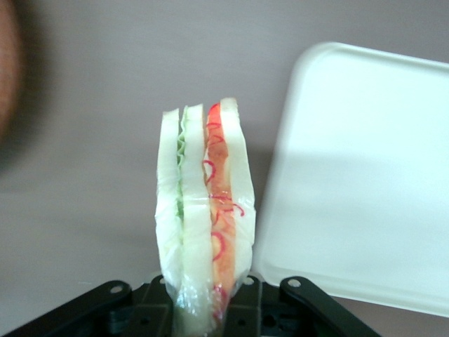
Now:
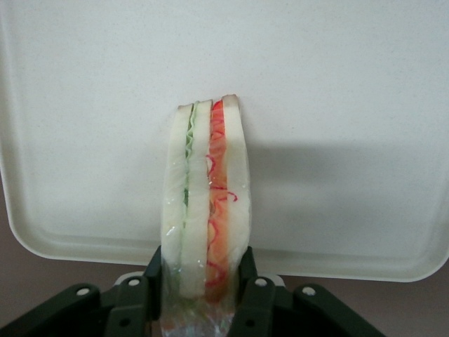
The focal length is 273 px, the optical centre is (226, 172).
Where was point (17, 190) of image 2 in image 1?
[261, 231]
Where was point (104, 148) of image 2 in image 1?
[335, 210]
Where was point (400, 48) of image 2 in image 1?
out of view
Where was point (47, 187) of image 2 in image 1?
[284, 231]
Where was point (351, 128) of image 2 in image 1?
out of view
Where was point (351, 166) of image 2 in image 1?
out of view
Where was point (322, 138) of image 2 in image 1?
out of view
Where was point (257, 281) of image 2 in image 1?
on the gripper
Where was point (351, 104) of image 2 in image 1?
out of view
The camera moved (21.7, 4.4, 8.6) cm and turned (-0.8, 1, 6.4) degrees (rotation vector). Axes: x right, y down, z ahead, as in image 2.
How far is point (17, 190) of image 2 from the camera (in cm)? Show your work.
Match in image 1: (261, 231)
Lens distortion: small
Corrected for the turn = (261, 231) rotated by (0.8, -1, -6.4) degrees = (262, 223)
Disparity in x = 262 - 17 = 245 px
Pixels from centre = 262 - 226 = 36 px
Depth = (focal length * move right - pixels from centre * move ahead) / disparity = (273 * 21.7 - 36 * 8.6) / 245 = (5924.1 - 309.6) / 245 = 5614.5 / 245 = 22.9 cm
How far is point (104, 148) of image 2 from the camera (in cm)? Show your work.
Match in image 1: (335, 210)
Lens distortion: small
Corrected for the turn = (335, 210) rotated by (0.8, -1, -6.4) degrees = (333, 194)
Disparity in x = 333 - 104 = 229 px
Pixels from centre = 333 - 226 = 107 px
Depth = (focal length * move right - pixels from centre * move ahead) / disparity = (273 * 21.7 - 107 * 8.6) / 229 = (5924.1 - 920.2) / 229 = 5003.9 / 229 = 21.9 cm
